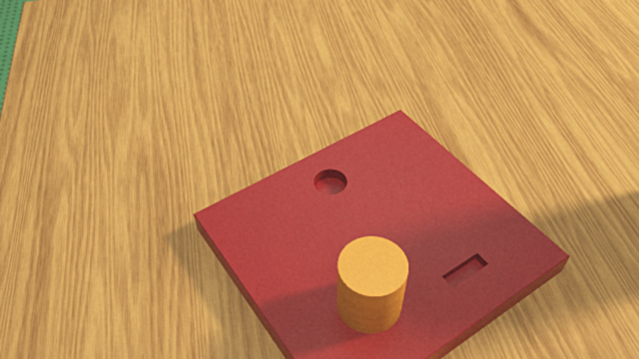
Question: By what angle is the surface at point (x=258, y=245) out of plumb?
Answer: 90 degrees

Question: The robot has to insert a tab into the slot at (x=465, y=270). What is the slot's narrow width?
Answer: 0.7 centimeters

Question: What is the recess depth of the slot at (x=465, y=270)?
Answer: 0.5 centimeters

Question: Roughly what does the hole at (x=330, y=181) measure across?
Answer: 1.7 centimeters

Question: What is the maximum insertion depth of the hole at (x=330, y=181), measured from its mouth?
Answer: 0.7 centimeters

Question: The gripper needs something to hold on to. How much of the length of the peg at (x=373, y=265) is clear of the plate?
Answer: 3.0 centimeters

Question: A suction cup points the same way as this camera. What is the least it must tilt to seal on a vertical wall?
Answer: 49 degrees

